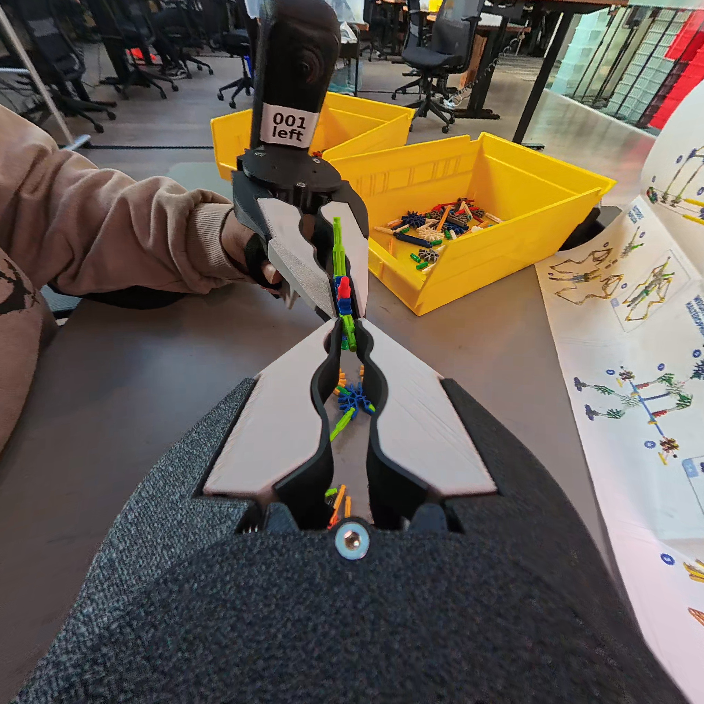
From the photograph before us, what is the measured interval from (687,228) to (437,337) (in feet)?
0.791

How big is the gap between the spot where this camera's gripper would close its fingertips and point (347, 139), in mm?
636

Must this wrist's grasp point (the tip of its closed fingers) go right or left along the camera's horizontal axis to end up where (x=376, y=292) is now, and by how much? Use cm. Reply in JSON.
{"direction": "right", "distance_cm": 3.0}

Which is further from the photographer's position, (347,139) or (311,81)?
(347,139)

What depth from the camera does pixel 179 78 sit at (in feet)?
12.984

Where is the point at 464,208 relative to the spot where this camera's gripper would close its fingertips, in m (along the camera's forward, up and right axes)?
(0.339, 0.225, 0.188)

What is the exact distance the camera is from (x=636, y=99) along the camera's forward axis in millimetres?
3598

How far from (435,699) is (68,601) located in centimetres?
25.0

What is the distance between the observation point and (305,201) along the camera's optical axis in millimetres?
217

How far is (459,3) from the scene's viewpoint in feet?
8.676

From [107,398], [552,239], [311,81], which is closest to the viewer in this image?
[311,81]

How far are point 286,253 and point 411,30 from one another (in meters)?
4.486

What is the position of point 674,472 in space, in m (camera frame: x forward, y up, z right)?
(0.221, -0.090, 0.241)

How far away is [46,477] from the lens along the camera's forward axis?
0.218 metres

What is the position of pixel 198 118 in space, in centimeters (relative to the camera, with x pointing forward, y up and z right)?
(297.7, 235.2, -154.7)

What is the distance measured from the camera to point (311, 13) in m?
0.159

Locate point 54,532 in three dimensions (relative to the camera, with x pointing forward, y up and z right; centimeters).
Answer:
(19.7, -12.1, -19.9)

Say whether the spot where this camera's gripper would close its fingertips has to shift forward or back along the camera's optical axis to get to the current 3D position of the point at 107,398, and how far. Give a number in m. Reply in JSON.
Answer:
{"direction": "forward", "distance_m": 0.107}

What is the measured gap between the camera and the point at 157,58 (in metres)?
3.963

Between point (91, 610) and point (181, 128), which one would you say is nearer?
point (91, 610)

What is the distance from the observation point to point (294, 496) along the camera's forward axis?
2.66 inches

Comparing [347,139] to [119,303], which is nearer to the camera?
[119,303]

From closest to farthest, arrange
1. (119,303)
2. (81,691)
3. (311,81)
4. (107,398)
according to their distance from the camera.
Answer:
1. (81,691)
2. (311,81)
3. (107,398)
4. (119,303)

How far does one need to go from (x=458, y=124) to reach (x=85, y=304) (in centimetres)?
408.1

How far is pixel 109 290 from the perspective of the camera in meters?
0.328

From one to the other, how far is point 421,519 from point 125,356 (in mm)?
332

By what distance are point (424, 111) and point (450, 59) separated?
1.537 ft
